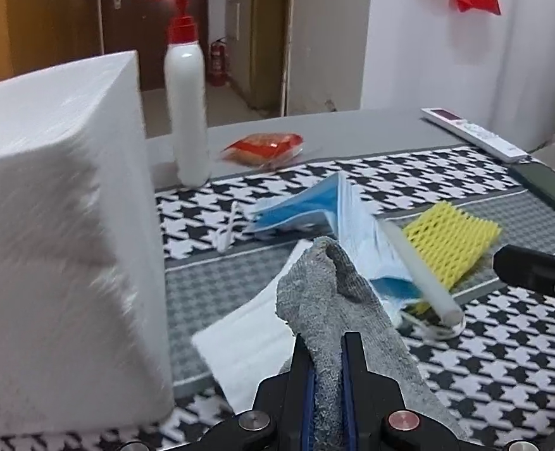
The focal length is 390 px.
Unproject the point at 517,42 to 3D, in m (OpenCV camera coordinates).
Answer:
(1.125, -0.912, 1.470)

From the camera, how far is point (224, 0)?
3.329 m

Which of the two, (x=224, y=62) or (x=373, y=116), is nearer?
(x=373, y=116)

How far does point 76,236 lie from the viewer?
11.8 cm

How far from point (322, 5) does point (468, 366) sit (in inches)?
68.78

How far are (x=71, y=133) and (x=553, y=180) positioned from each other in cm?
51.1

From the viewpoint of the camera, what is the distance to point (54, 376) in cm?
14.9

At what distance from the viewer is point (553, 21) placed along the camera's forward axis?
145.3 cm

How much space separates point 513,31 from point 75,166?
78.10 inches

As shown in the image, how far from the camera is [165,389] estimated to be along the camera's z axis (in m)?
0.183

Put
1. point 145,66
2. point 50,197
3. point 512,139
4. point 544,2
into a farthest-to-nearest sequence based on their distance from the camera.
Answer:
point 145,66, point 512,139, point 544,2, point 50,197

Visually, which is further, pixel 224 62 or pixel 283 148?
pixel 224 62

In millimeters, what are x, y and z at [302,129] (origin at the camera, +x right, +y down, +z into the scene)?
(33, -134, 535)

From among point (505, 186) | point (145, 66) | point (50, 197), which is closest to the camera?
point (50, 197)

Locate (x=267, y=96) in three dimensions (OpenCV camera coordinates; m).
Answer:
(-0.093, -0.981, 2.862)

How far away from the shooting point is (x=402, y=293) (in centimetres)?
24.9

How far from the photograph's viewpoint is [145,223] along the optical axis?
22.5 cm

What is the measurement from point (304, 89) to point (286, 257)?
1.803 meters

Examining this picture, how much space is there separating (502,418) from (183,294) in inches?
9.03

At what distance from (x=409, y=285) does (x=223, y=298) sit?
12.9cm

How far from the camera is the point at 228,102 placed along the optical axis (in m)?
3.153

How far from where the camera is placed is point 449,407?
191 mm

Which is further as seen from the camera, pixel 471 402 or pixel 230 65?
pixel 230 65
